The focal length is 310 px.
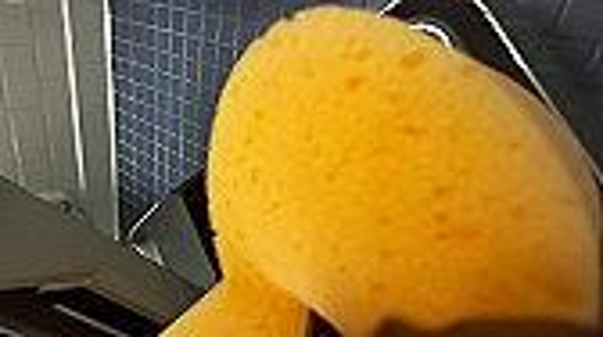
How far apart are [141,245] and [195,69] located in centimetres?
41.5

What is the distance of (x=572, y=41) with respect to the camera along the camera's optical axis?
389mm

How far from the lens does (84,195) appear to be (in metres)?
1.006

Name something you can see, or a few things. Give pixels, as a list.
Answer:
- sponge (385, 170)

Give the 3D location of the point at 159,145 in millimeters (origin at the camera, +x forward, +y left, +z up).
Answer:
(882, 375, 74)

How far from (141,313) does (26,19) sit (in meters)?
0.848

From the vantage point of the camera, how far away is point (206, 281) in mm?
459

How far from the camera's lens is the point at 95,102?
0.919 metres

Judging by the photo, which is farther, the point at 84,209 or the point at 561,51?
the point at 84,209

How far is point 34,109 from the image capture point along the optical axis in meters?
0.813

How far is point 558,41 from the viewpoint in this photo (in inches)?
15.62

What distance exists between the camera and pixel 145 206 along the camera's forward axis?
100.9 centimetres

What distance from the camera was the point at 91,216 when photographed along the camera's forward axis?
3.457 feet

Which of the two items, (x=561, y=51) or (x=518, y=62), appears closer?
(x=518, y=62)

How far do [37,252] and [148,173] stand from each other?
2.532 ft

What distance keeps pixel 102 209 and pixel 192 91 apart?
60.8 centimetres

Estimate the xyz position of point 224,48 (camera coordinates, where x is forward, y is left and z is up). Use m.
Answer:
(0.674, 0.148, 0.265)

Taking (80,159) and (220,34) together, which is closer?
(220,34)
